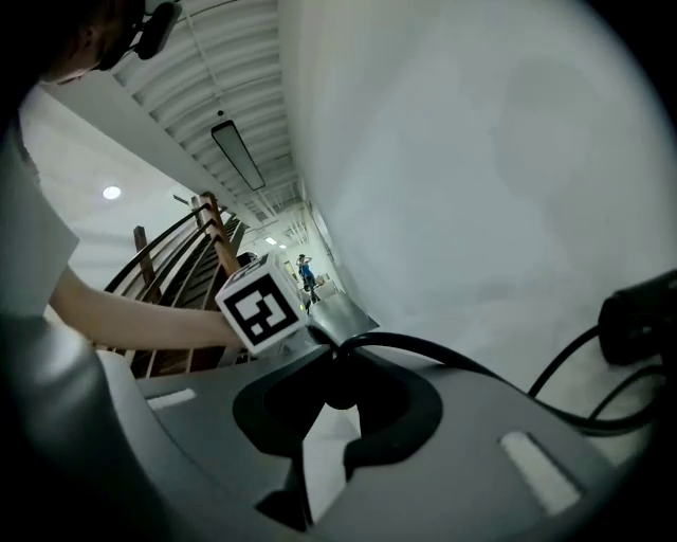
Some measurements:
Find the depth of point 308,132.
0.97m.
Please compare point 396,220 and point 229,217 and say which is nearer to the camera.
Point 396,220.
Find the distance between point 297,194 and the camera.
3.47m.
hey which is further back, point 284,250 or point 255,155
Point 284,250.
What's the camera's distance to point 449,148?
0.25m.
